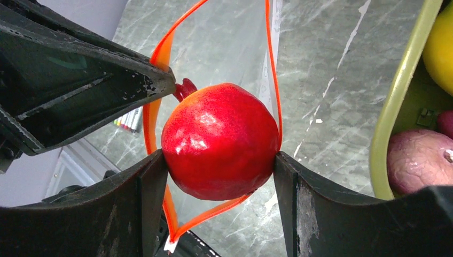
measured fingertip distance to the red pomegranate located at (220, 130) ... 34 millimeters.
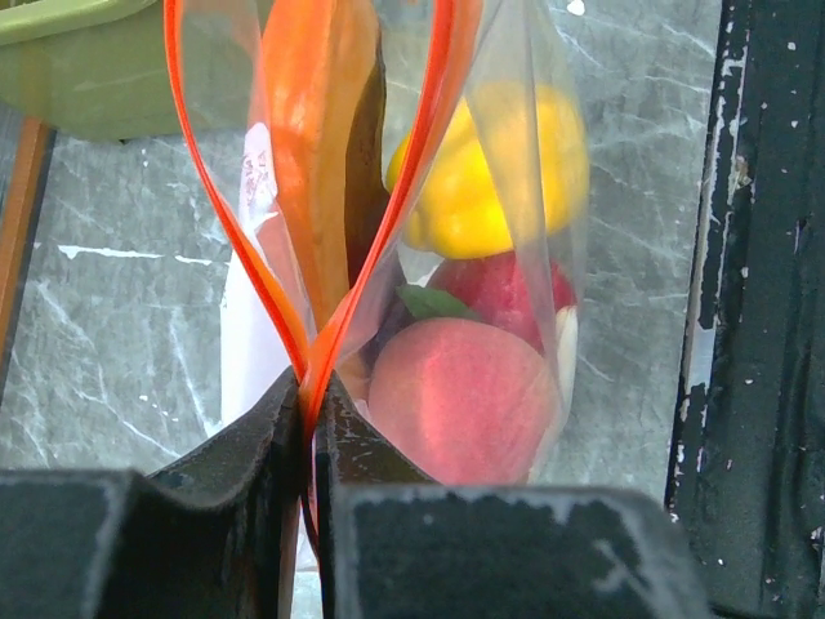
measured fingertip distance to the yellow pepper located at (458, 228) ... 110 millimeters.
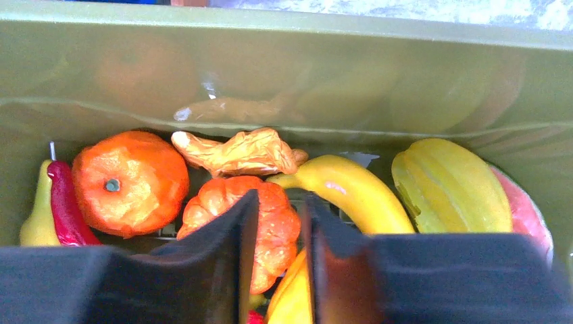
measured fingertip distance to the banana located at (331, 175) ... 60 millimeters.
